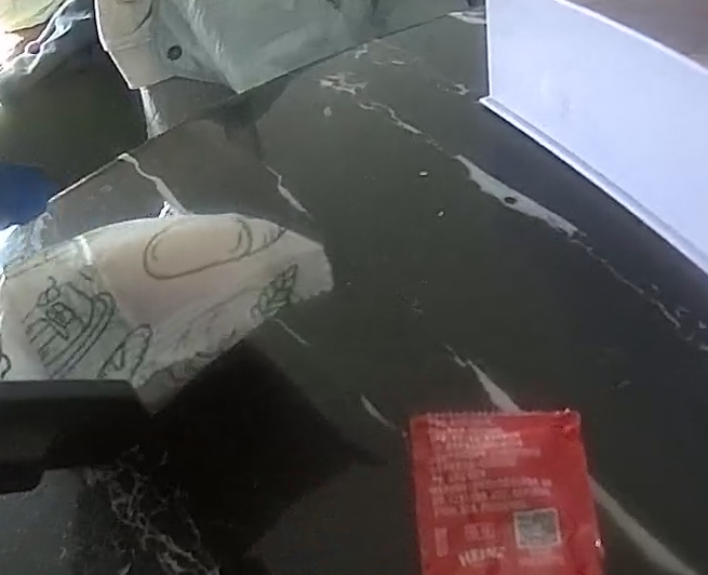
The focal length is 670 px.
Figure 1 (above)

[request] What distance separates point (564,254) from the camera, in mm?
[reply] 189 millimetres
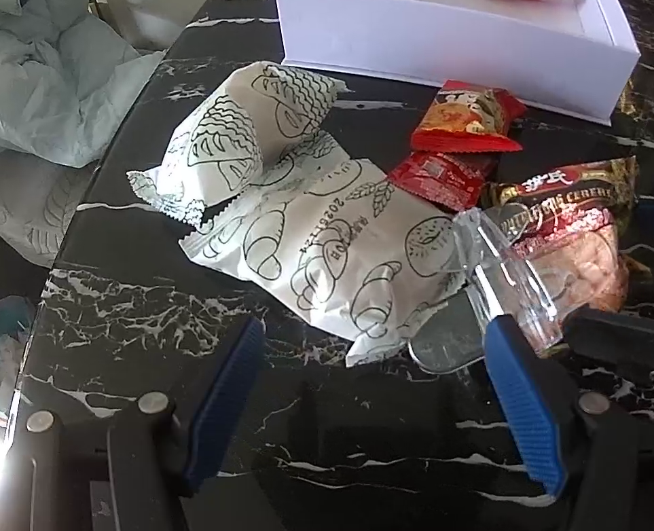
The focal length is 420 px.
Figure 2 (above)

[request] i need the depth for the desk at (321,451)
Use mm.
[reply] 157 millimetres
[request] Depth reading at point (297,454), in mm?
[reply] 157 millimetres
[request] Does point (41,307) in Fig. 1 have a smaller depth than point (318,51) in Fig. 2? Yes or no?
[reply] yes
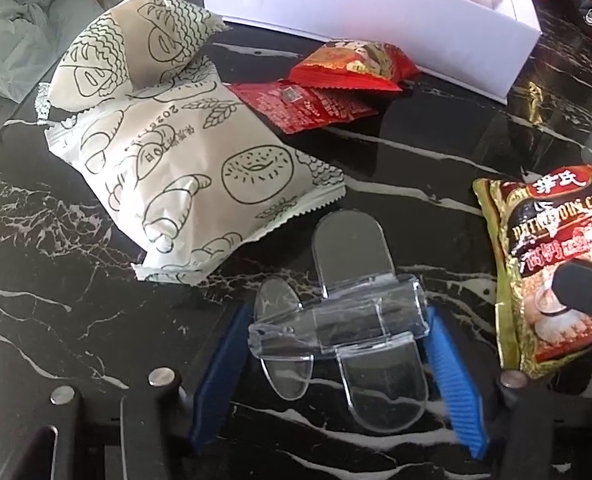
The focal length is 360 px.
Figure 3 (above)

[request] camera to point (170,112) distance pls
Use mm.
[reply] 118 millimetres
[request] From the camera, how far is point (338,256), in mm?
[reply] 122 millimetres
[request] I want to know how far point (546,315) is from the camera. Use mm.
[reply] 103 millimetres
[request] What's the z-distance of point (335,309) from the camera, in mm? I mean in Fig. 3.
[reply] 110 millimetres
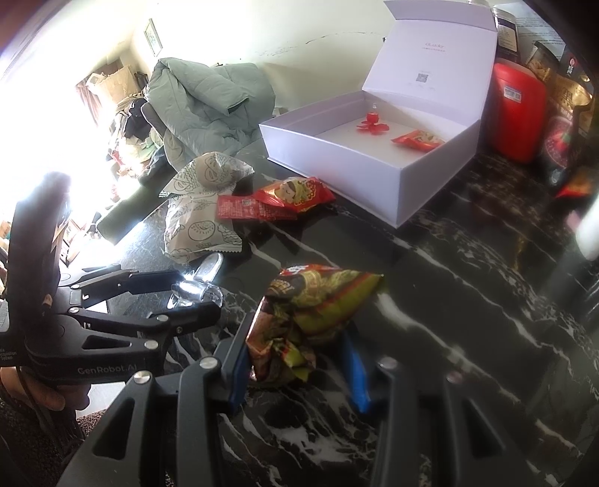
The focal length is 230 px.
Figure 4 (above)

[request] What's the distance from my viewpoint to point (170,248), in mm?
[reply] 197 millimetres
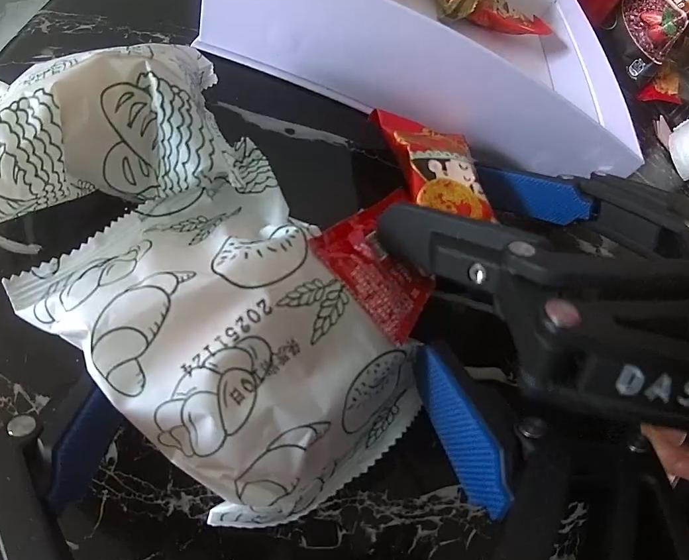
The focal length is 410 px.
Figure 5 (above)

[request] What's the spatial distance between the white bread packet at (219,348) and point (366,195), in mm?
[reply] 100 millimetres
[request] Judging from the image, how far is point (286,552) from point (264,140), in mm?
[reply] 155 millimetres
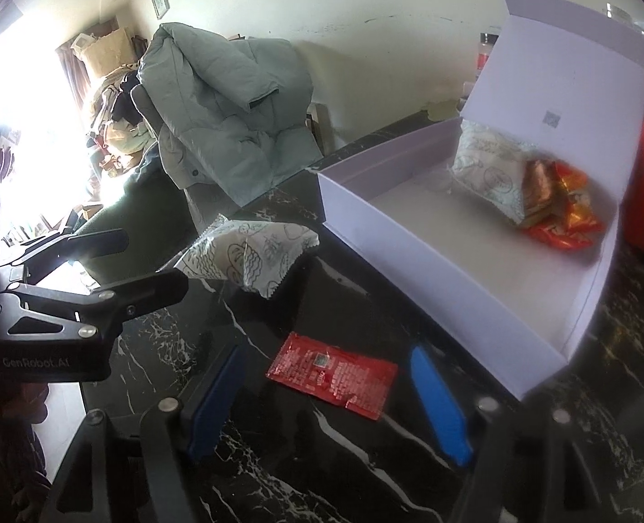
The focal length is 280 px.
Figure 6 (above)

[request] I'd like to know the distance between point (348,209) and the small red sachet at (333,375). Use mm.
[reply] 121 millimetres
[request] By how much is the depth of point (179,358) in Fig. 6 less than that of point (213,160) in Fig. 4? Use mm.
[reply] 42 millimetres
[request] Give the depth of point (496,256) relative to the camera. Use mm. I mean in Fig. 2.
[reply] 142 millimetres
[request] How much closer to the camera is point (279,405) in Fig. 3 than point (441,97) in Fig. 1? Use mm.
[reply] 155 millimetres
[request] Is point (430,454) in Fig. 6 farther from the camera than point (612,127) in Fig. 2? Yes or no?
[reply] no
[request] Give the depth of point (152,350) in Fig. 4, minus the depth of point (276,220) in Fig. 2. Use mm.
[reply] -66 millimetres
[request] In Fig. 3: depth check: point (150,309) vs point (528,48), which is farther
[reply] point (528,48)
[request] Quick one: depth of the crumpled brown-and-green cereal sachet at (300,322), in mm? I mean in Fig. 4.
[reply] 103 millimetres
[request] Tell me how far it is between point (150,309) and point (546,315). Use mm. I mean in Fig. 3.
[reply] 148 millimetres
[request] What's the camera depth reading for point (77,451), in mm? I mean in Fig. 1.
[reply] 115 millimetres
